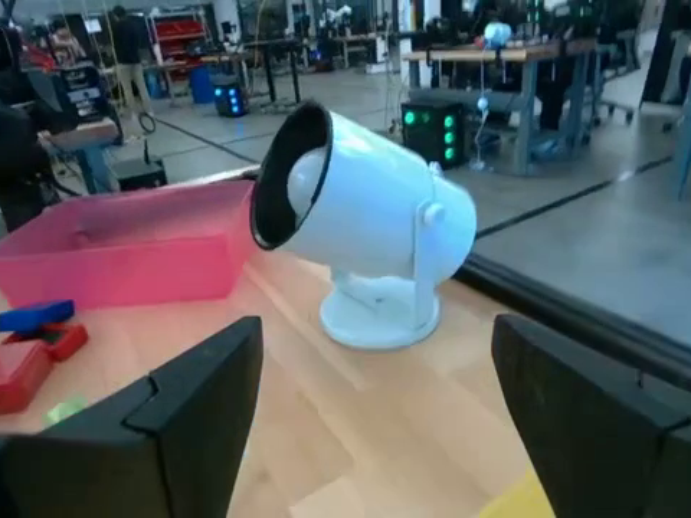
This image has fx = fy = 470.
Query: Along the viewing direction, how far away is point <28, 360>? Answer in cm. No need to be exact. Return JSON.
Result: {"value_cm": 36}
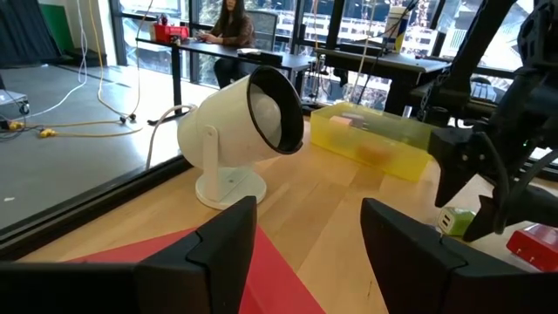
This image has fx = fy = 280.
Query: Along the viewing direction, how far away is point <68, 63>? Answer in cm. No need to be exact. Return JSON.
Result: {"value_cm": 420}
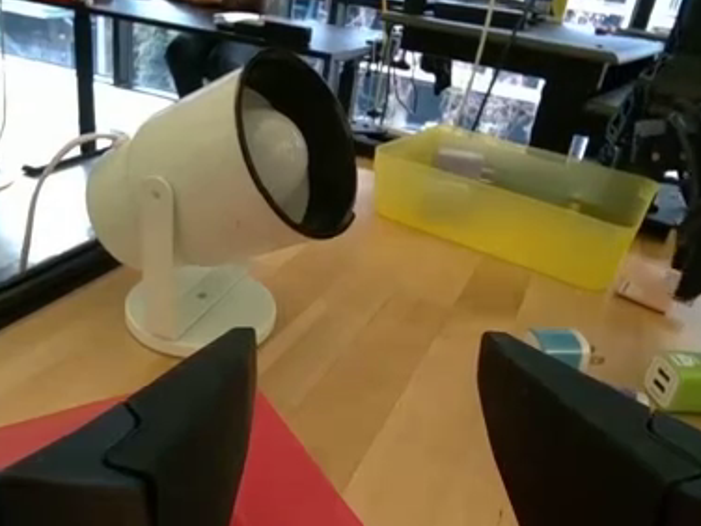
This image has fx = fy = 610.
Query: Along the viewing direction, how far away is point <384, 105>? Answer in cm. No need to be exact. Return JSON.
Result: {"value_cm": 260}
